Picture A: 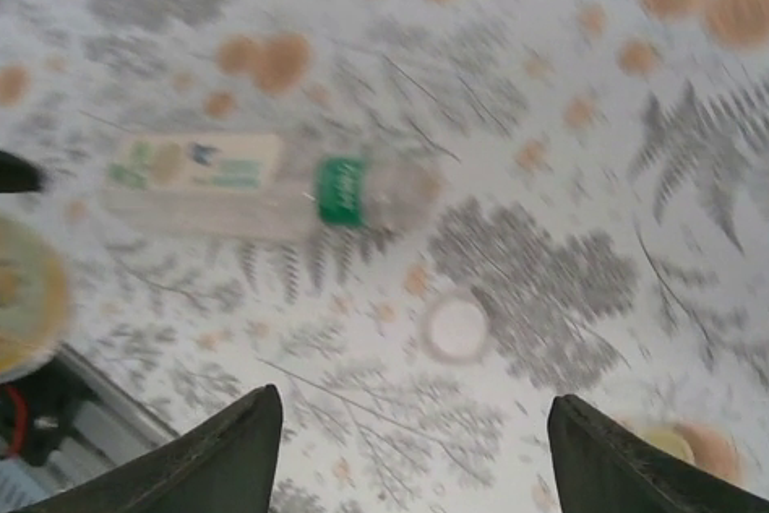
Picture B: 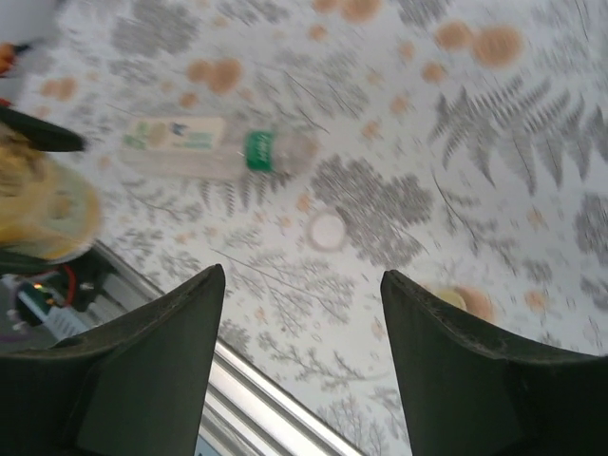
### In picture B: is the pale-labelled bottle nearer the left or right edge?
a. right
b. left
b.

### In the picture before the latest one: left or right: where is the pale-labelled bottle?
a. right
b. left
b.

